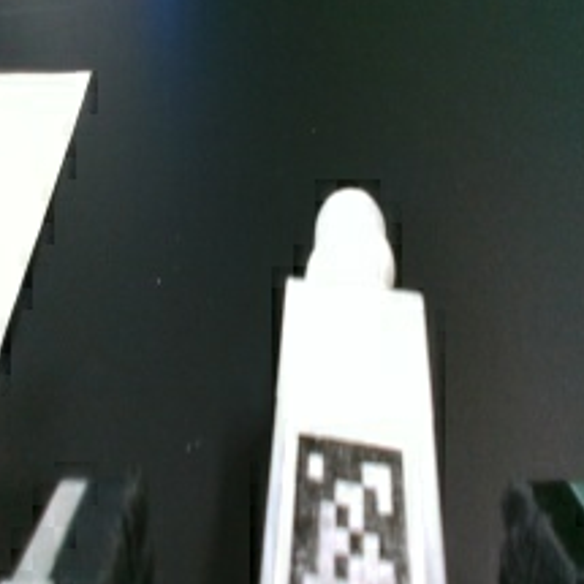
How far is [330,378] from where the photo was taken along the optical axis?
83 mm

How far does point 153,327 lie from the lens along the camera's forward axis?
0.428 ft

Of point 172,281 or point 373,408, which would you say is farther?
point 172,281

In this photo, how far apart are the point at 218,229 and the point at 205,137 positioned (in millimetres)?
31

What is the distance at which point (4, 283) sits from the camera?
13.8cm

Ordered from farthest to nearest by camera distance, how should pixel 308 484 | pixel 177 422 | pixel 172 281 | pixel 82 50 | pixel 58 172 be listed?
1. pixel 82 50
2. pixel 58 172
3. pixel 172 281
4. pixel 177 422
5. pixel 308 484

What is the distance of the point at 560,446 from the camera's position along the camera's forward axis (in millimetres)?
112

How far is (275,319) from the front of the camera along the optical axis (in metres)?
0.131

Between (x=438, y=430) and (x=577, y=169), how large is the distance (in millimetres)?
92

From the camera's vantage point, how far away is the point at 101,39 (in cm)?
19.8

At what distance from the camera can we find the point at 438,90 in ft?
0.587

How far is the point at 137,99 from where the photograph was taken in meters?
0.179

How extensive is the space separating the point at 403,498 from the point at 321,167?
0.324 feet

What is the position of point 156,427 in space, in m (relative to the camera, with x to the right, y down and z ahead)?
(-0.036, 0.021, 0.116)

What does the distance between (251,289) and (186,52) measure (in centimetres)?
8.9

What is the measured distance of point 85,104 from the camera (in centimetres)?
17.8

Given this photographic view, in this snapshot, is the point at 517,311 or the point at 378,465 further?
the point at 517,311

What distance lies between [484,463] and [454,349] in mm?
22

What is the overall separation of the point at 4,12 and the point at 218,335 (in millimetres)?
166

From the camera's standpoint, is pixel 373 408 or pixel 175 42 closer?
pixel 373 408

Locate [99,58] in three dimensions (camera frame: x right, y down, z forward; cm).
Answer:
(-8.5, -5.8, 19.1)

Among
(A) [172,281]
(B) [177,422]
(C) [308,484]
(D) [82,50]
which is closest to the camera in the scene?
(C) [308,484]

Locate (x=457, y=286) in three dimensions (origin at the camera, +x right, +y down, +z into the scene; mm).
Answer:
(52, -1, 135)
